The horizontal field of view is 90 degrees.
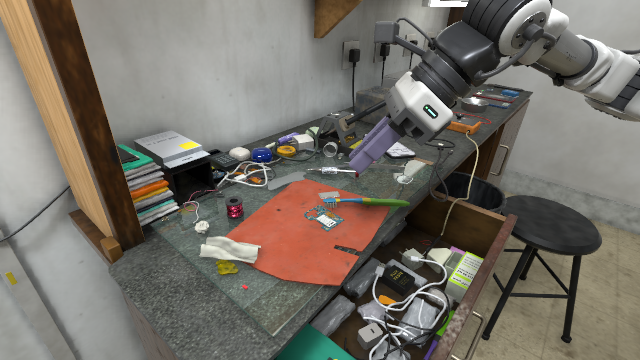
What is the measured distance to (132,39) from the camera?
0.548 m

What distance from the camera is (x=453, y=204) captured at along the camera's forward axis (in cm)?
69.4

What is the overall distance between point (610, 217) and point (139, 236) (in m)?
2.365

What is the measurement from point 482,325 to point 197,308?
43.4cm

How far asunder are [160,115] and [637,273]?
83.00 inches

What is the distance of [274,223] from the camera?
52.3 centimetres

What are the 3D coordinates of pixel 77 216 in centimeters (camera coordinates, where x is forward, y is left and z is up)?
(54.5, 41.5, -6.3)

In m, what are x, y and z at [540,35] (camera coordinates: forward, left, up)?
(0.315, -0.218, 0.143)

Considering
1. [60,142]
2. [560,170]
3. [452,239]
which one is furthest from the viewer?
[560,170]

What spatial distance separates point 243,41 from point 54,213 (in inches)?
19.52

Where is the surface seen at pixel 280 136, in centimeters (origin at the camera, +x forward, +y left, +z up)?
(86.8, 10.8, 11.9)

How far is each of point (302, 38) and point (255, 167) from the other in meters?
0.392

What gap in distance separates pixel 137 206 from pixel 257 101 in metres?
0.407

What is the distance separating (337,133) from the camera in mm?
834

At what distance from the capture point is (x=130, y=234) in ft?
1.518

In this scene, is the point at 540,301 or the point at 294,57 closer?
the point at 294,57

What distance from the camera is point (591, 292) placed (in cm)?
140.4

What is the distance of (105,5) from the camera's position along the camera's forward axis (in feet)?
1.652

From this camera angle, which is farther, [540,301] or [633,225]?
[633,225]

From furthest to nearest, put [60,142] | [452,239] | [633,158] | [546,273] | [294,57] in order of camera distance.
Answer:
[633,158]
[546,273]
[294,57]
[452,239]
[60,142]

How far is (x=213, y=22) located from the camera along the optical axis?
648 mm

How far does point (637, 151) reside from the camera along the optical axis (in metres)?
1.659

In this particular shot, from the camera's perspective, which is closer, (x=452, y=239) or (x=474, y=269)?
(x=474, y=269)
